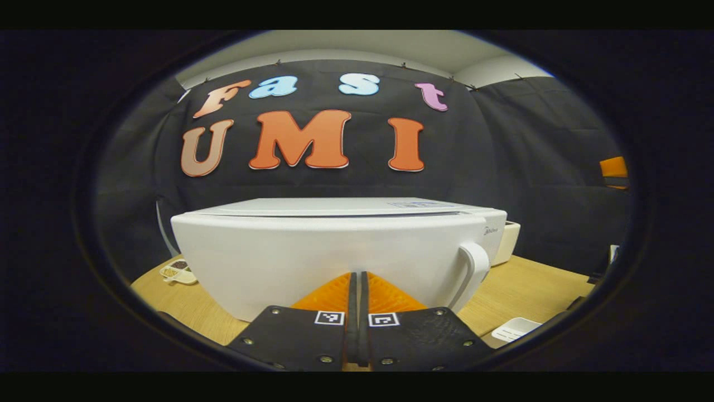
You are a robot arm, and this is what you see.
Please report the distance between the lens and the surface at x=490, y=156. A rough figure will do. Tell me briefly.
Around 31 inches.

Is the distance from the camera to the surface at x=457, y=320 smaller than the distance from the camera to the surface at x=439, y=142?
yes

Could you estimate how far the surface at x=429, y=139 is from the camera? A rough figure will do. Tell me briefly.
28 inches, roughly.

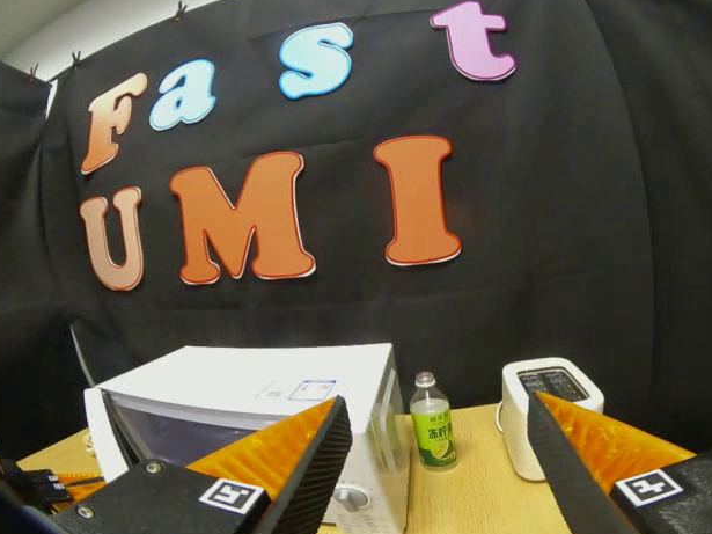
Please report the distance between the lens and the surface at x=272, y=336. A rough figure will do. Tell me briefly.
Around 34 inches.

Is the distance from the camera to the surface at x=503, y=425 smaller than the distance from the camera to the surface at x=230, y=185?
yes

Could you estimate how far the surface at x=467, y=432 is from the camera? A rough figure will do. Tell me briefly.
25 inches, roughly.

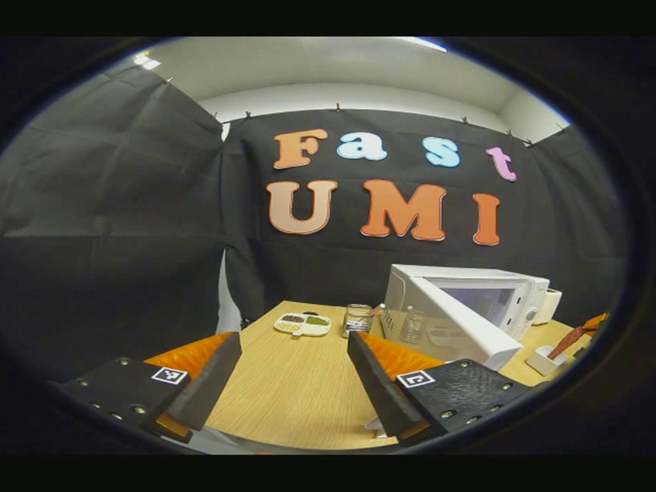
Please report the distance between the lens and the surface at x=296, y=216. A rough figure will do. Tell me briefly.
Around 38 inches.

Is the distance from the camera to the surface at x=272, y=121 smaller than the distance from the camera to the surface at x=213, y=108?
yes

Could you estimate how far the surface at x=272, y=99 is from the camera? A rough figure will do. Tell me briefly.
45 inches, roughly.

